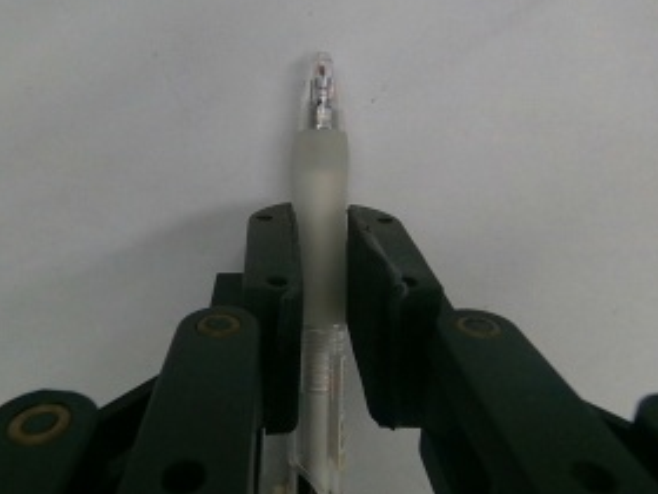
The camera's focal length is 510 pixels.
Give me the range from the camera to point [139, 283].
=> Around 103mm.
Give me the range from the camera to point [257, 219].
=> Around 101mm.
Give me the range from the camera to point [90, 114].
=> Around 99mm.
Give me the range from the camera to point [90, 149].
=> Around 99mm.
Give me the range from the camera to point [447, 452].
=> Around 73mm.
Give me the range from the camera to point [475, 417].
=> Around 62mm.
